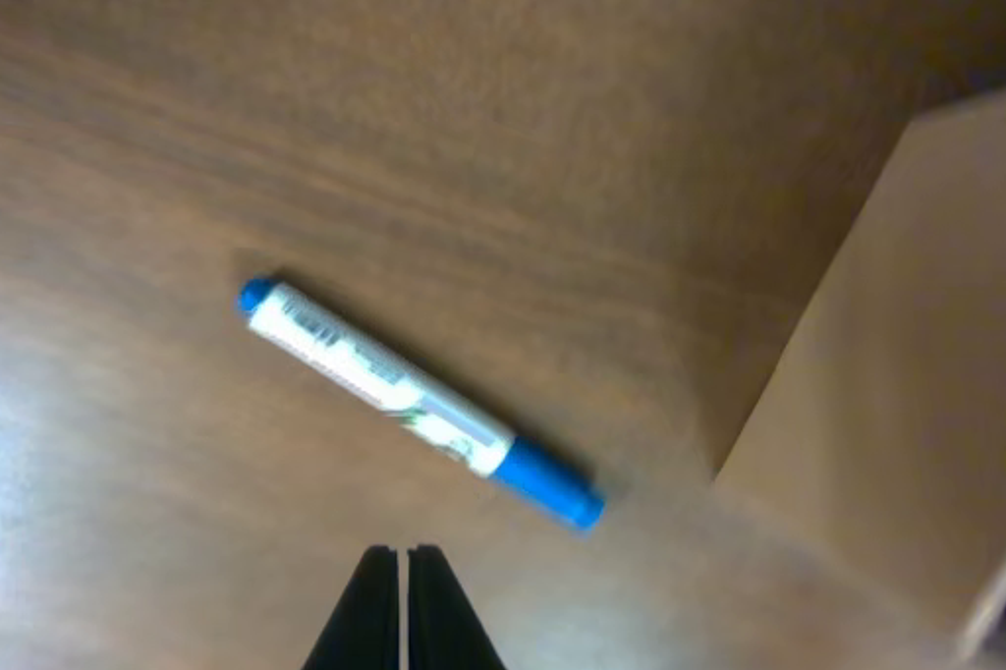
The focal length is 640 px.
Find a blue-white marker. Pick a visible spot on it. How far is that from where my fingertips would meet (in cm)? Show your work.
Where the fingertips would meet: pixel (406, 576), depth ≈ 9.5 cm
Blue-white marker: pixel (289, 319), depth ≈ 20.4 cm
Forward = object depth - fingertip depth = 20.4 - 9.5 = 10.9 cm
Right of the fingertips ≈ -3.8 cm
Down from the fingertips ≈ -4.4 cm
Distance = √(forward² + right² + down²) = √(10.9² + (-3.8)² + (-4.4)²) = 12.4 cm
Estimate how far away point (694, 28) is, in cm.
20.5
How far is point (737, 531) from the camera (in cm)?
22.5
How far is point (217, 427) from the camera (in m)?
0.226
